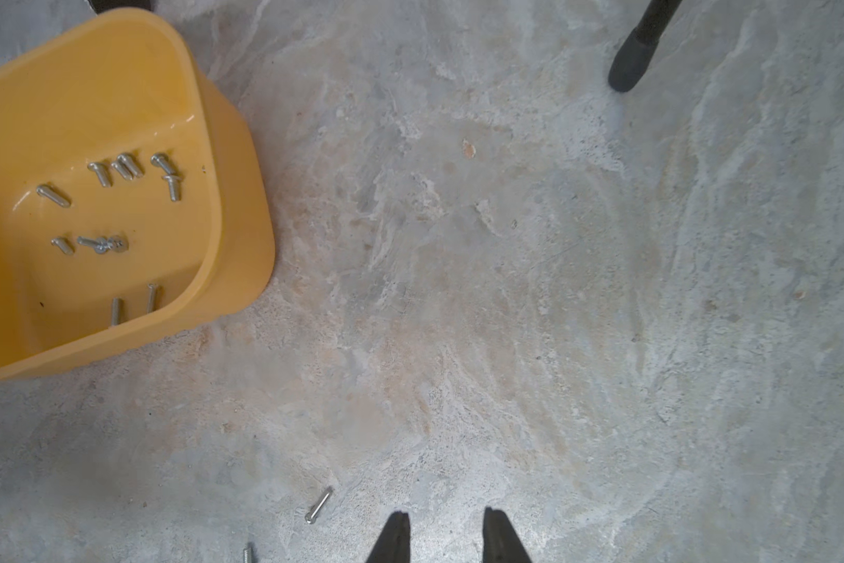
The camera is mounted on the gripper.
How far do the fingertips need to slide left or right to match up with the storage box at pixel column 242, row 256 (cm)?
12 centimeters left.
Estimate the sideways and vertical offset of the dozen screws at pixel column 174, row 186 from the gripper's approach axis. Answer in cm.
20 centimeters left and 6 centimeters up.
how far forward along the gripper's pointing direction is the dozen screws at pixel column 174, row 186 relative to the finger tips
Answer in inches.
About 8 inches.
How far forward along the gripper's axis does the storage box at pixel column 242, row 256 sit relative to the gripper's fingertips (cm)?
About 13 centimeters.
